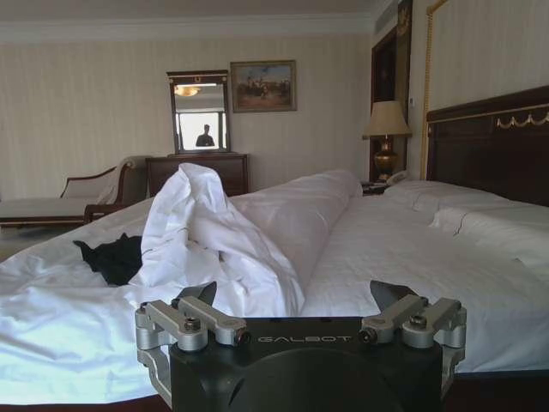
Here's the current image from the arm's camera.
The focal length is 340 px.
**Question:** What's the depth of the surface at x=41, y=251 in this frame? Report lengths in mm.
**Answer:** 1124 mm

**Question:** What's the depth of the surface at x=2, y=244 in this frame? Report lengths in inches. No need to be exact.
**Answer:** 144 in

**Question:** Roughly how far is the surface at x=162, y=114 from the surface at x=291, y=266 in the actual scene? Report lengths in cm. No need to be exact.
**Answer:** 394 cm

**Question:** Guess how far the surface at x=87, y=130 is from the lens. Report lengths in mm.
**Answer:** 4271 mm

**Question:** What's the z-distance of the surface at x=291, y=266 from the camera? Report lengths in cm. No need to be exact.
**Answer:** 86 cm

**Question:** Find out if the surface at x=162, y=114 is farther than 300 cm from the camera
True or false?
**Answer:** true

